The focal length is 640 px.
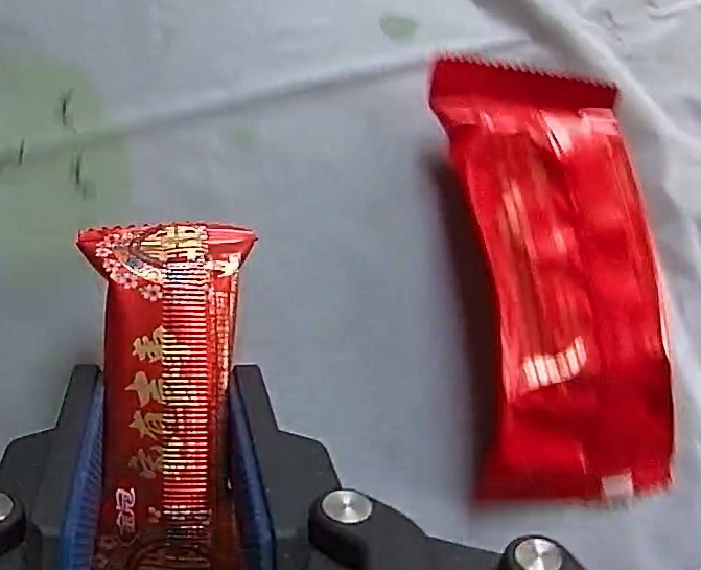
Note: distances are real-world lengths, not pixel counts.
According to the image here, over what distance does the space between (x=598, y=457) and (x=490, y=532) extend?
0.03 meters

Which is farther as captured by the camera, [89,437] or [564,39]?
[564,39]

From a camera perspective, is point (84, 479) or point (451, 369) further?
point (451, 369)

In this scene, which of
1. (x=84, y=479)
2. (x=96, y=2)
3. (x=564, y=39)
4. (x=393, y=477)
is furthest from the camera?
(x=564, y=39)

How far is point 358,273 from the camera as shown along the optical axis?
15.6cm

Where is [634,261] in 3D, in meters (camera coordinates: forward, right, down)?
(0.159, 0.076, -0.004)

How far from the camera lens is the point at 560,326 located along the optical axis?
5.84 inches

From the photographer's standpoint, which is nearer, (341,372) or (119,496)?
(119,496)

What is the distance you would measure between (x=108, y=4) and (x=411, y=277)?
0.12 meters

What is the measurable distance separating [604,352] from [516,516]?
43 mm

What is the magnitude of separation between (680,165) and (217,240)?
15.7 centimetres

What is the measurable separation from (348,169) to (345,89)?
0.082 feet

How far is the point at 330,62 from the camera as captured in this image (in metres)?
0.17

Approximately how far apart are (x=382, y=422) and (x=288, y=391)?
0.02m

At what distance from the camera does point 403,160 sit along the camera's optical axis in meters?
0.17

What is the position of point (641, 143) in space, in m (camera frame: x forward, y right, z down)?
(0.190, 0.097, -0.041)

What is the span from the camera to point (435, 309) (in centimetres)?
15.8

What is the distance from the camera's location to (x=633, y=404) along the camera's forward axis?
15.0 centimetres

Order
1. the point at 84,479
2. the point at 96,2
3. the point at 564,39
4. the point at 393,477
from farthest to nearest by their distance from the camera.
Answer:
1. the point at 564,39
2. the point at 96,2
3. the point at 393,477
4. the point at 84,479

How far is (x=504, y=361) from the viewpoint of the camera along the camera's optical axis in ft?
0.47

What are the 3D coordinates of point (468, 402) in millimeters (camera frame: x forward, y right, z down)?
(152, 29, 28)

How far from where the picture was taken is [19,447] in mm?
84

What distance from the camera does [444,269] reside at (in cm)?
16.1
